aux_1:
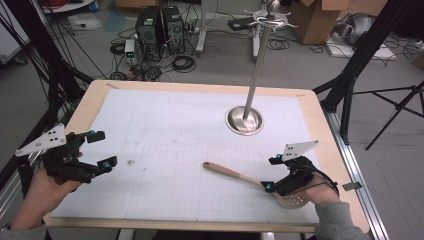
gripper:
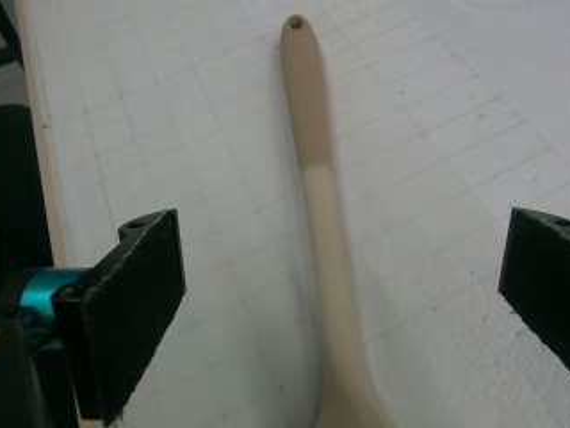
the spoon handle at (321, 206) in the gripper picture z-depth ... 0.185 m
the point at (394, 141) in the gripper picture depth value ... 0.199 m
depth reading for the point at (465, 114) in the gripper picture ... 0.200 m
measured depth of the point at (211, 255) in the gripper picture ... 0.185 m
